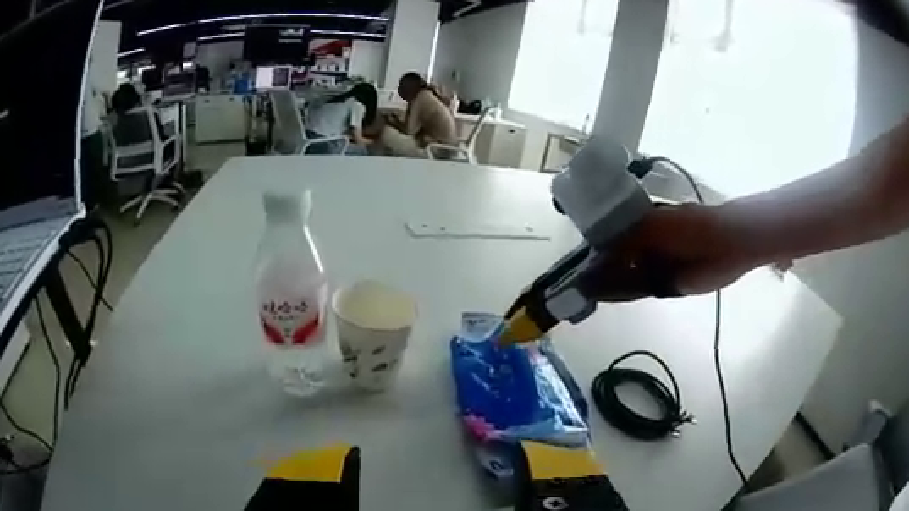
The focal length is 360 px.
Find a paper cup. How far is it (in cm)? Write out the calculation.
Pixel: (376, 315)
Edges: (352, 380), (382, 283)
Apparent size = √((382 − 352)² + (380 − 283)²) = 102 px
Real size ≈ 8.9 cm
Distance from the camera = focal length × real size ÷ apparent size = 360 × 8.9 ÷ 102 = 31.4 cm
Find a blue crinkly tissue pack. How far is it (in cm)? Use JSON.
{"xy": [518, 395], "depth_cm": 29.8}
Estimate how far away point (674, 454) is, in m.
0.275
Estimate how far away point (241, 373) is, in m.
0.293
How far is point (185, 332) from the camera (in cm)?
31.6
